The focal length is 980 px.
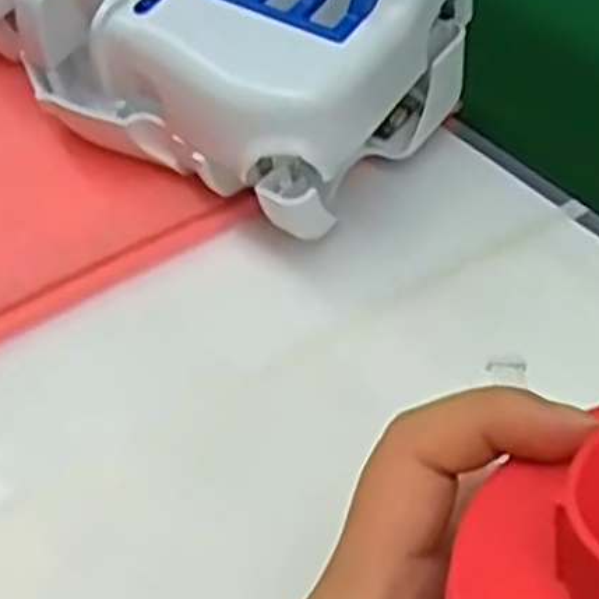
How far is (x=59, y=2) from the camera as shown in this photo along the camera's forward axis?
0.46 m

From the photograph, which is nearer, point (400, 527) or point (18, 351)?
point (400, 527)

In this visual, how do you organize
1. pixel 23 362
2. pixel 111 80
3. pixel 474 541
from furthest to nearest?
pixel 111 80, pixel 23 362, pixel 474 541

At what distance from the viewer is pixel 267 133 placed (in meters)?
0.41

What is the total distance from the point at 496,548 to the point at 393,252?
0.28 metres

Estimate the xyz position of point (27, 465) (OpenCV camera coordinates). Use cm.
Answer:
(-10.5, 6.4, 38.0)

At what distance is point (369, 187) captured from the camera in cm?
47.2

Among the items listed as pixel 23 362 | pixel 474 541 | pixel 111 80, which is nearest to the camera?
pixel 474 541

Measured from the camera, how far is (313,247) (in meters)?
0.45

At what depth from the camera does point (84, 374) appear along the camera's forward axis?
0.40 metres

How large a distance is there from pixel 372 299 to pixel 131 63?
0.492 ft

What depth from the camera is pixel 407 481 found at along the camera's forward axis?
20.2 centimetres

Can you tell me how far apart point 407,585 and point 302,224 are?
0.24 metres

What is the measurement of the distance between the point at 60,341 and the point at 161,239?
70 mm

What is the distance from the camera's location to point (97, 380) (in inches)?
15.86

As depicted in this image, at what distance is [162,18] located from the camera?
1.423 feet

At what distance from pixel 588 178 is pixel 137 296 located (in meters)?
0.76

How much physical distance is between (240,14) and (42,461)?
207 mm

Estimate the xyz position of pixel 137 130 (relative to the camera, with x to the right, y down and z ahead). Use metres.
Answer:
(-0.075, -0.079, 0.455)

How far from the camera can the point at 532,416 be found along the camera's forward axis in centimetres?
19.5

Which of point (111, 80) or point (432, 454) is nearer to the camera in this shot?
point (432, 454)

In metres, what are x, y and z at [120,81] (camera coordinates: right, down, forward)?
(-0.083, -0.101, 0.451)

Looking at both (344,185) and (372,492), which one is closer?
(372,492)
